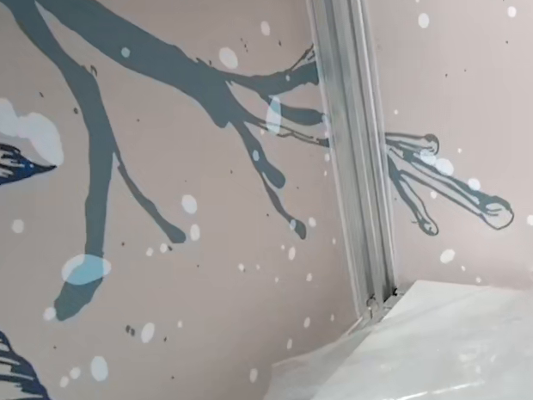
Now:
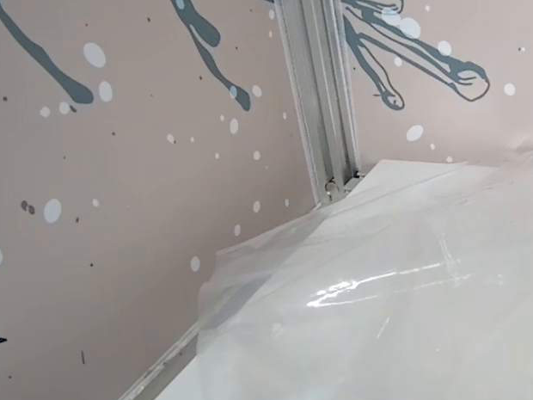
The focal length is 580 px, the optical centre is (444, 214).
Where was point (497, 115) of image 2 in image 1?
[520, 242]
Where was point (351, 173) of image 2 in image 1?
[390, 290]
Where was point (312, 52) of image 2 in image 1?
[359, 184]
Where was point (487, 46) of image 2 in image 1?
[512, 182]
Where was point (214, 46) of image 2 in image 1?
[280, 188]
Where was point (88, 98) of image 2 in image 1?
[181, 238]
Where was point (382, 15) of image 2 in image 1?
[420, 156]
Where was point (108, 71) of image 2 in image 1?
[198, 216]
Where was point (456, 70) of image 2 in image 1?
[485, 202]
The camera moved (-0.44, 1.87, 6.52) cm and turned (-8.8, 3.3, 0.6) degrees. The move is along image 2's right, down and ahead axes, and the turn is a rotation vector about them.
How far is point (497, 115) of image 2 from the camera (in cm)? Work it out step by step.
Match in image 1: (520, 242)
Lens distortion: small, but non-square pixels can throw off triangulation
Estimated depth ≈ 53.1 cm
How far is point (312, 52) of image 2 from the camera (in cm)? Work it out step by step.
Match in image 1: (359, 184)
Lens distortion: small, but non-square pixels can throw off triangulation
Estimated depth ≈ 51.7 cm
